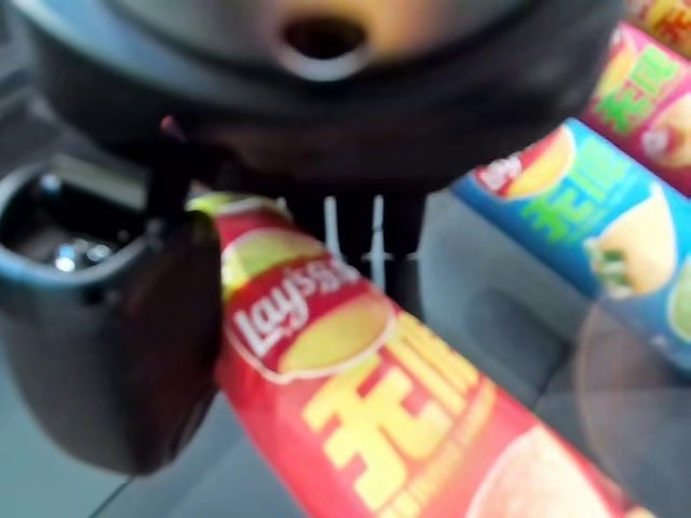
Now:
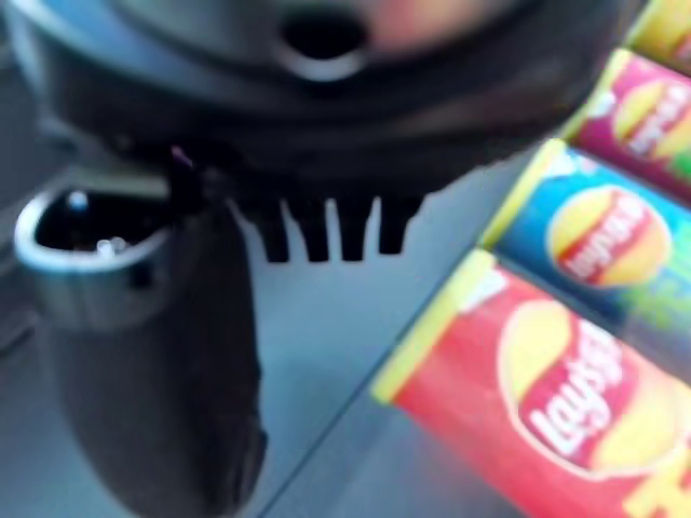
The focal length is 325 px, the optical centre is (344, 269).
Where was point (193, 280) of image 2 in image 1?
on the gripper
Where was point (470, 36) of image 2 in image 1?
on the gripper
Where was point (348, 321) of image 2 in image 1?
hidden
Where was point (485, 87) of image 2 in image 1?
on the gripper
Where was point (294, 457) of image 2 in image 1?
hidden
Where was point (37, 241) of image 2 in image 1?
on the gripper
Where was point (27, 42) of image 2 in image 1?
on the gripper
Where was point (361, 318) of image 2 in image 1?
hidden
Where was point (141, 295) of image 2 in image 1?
on the gripper
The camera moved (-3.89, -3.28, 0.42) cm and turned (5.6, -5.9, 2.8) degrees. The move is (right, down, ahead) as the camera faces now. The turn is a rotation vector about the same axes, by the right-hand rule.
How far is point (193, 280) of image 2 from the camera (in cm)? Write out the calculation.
Same point in image 1: it moves with the camera, so can't triangulate
Estimated depth ~ 6.1 cm
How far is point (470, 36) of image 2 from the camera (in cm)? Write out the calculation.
Same point in image 1: it moves with the camera, so can't triangulate
Estimated depth ~ 4.1 cm
